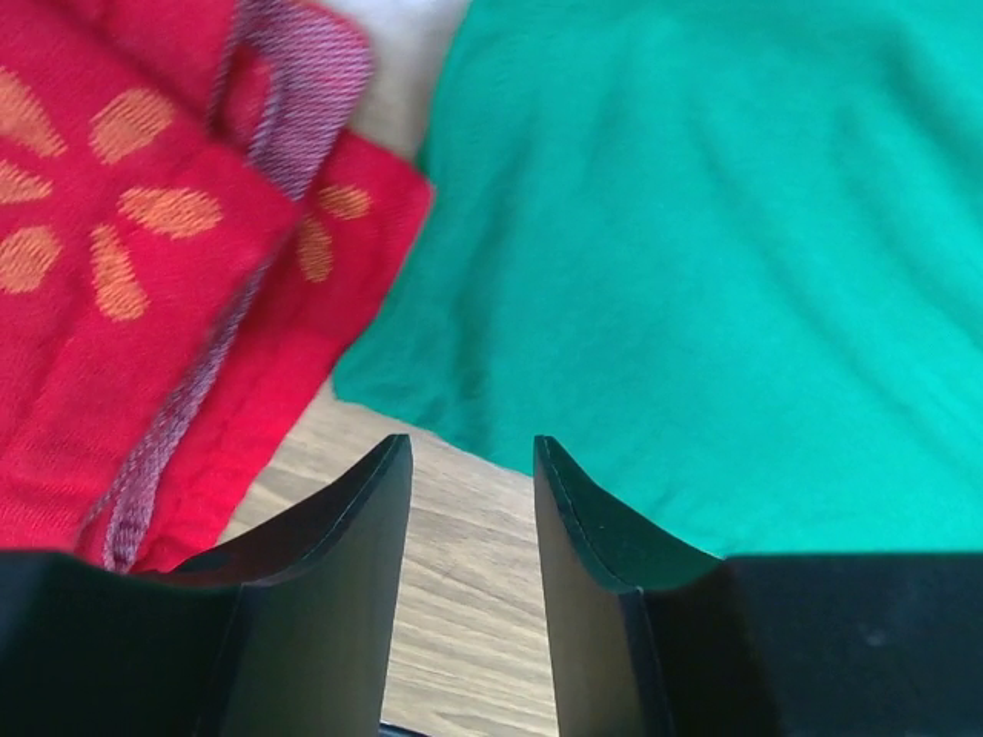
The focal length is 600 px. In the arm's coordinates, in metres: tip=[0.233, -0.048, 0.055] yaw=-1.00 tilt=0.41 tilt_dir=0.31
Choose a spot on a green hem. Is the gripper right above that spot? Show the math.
Green hem: at (461, 430)
Where the gripper would land: (459, 371)
Offset right in the picture ≈ 0.001 m
Offset up in the picture ≈ -0.023 m
Picture right, in the arm's axes = (cos(yaw), sin(yaw)) = (cos(-1.00), sin(-1.00)) = (0.540, -0.841)
Picture up, in the arm's axes = (-sin(yaw), cos(yaw)) = (0.841, 0.540)
Move = offset right × picture right + offset up × picture up = 0.001 × (0.540, -0.841) + (-0.023) × (0.841, 0.540) = (-0.019, -0.013) m
New position = tip + move = (0.233, -0.048) + (-0.019, -0.013) = (0.214, -0.061) m
Distance to move = √((-0.019)² + (-0.013)²) = 0.023 m
Lined up (within 0.02 m)? 0.023 ≥ 0.02, so no
